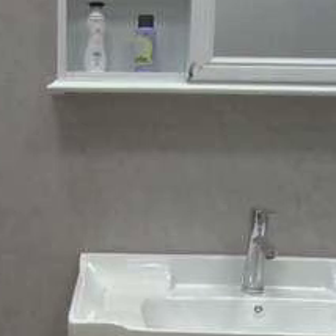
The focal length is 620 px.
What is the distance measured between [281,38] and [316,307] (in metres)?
0.586

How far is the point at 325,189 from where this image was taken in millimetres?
1515

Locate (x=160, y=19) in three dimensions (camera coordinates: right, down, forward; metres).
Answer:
(-0.021, -0.328, 1.456)

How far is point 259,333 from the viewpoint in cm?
101.9

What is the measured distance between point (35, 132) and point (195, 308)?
1.791 ft

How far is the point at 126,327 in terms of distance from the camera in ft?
3.280

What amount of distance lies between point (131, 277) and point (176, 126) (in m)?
0.364

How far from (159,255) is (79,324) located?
502 millimetres

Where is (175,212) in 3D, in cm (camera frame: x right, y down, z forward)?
(1.4, 10.8, 148.2)

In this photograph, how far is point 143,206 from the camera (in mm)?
1474

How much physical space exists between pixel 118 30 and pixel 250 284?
64.8 centimetres

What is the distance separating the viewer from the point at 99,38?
137.3 cm

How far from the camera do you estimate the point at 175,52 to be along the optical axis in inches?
57.59

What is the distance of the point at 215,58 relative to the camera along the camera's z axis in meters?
1.361

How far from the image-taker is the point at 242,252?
1502 millimetres

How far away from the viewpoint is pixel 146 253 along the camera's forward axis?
58.16 inches

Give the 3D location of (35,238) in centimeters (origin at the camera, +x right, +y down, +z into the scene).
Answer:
(-31.8, 16.7, 145.4)
